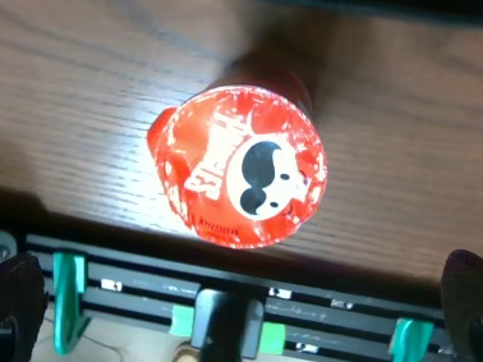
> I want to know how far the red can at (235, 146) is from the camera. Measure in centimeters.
17 cm
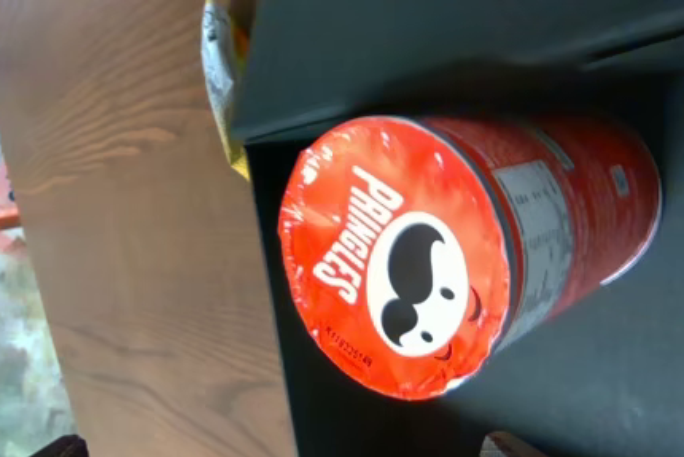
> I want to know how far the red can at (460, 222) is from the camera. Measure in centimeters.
11 cm
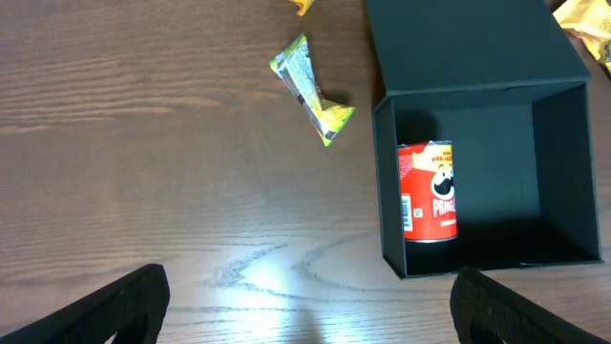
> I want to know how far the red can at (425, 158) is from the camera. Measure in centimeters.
31 cm
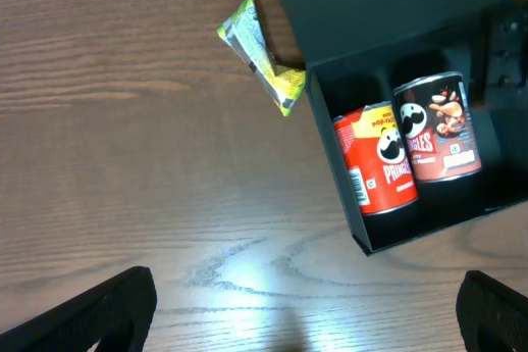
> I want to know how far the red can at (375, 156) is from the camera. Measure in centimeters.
31 cm
